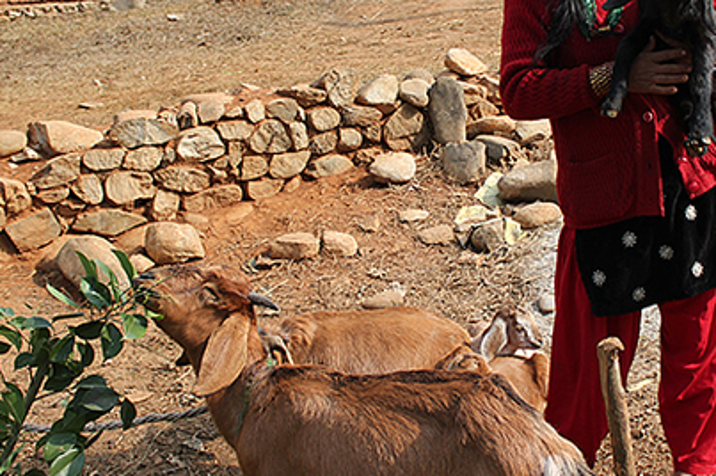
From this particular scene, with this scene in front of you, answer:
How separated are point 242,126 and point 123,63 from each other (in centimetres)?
537

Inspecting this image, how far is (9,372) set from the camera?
4721 mm

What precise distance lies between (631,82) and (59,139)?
4.72m

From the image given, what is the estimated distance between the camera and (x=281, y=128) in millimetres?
6612

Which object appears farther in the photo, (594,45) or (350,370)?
(350,370)

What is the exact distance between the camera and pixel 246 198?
667 cm

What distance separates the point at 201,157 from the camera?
637 centimetres

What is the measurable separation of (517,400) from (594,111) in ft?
2.92

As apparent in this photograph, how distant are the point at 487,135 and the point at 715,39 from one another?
4610mm

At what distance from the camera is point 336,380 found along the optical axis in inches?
97.8

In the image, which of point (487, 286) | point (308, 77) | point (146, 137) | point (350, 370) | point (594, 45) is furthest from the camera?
point (308, 77)

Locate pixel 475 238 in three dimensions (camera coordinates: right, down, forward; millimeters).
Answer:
(765, 4, 5610)

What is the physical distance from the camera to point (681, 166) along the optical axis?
99.1 inches

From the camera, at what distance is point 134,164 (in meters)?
6.23

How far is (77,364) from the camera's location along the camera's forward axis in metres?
2.21

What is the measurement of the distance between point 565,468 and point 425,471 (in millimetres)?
350

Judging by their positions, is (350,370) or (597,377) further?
(350,370)

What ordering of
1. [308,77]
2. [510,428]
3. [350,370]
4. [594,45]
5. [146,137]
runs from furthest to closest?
[308,77]
[146,137]
[350,370]
[594,45]
[510,428]

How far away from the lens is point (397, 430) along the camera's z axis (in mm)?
2247

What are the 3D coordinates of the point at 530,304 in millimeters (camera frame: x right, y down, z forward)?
(962, 369, 4800)

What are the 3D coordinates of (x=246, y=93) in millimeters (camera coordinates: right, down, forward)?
(-863, -1135, 6850)

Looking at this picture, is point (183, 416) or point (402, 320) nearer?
point (183, 416)

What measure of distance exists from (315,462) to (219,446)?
159 centimetres
